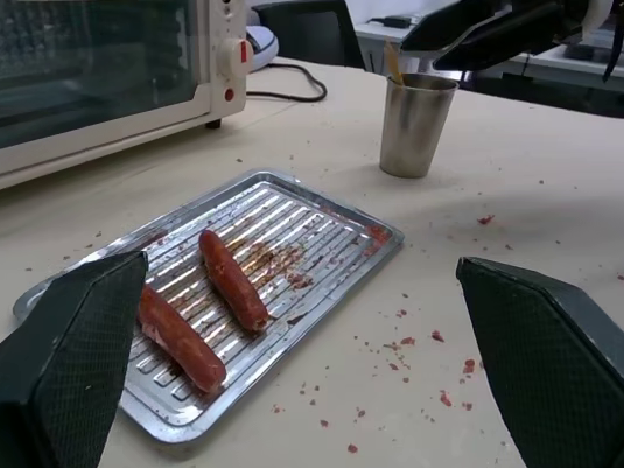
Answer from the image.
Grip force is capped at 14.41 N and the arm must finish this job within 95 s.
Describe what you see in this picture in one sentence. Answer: Two sausages lie on a ridged metal tray on a crumb-strewn pale table, with a toaster oven and a metal cup nearby and dark gripper fingers at the edges.
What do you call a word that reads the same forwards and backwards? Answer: A word that reads the same in both directions is called a palindrome.
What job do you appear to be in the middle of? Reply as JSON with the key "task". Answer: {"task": "handling sausages on a metal tray beside a toaster oven"}
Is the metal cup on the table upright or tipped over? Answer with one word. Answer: Upright
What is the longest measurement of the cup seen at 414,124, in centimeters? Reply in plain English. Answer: The maximum extent of the cup seen at 414,124 is roughly 9.9 cm.
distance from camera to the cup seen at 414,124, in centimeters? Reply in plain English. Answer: Relative to the camera, the cup seen at 414,124 sits at a depth of 40.5 cm.
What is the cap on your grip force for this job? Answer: The grip force is capped at 14.41 N.
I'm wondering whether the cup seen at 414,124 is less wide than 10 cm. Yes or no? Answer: Yes
